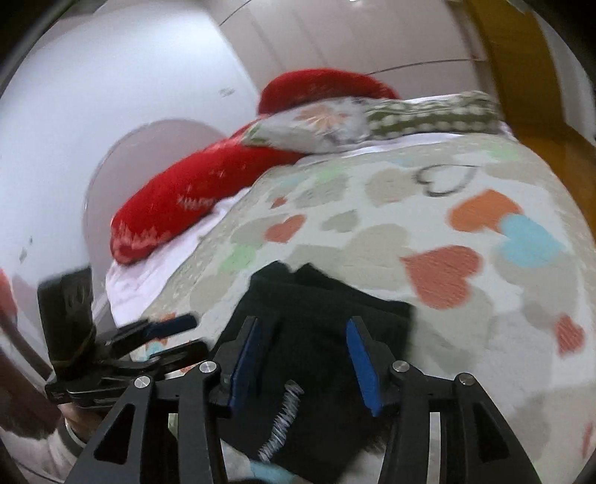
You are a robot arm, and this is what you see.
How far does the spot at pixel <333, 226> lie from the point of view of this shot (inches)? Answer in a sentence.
It's 14.9 inches away.
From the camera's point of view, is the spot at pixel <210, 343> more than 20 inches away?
no
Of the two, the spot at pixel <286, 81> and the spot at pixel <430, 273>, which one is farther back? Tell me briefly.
The spot at pixel <286, 81>, by depth.
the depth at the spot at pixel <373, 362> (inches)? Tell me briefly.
About 3.2 inches.
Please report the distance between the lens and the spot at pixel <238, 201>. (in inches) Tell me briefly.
Approximately 26.8 inches.
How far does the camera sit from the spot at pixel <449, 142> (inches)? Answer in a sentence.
It's about 16.1 inches away.
